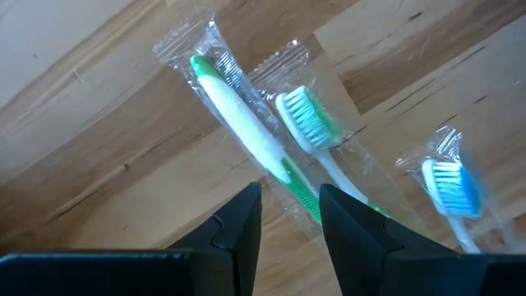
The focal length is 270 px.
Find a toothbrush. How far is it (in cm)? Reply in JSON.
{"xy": [264, 147], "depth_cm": 12.1}
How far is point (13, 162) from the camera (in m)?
0.13
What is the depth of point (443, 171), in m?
0.12
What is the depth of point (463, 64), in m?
0.12
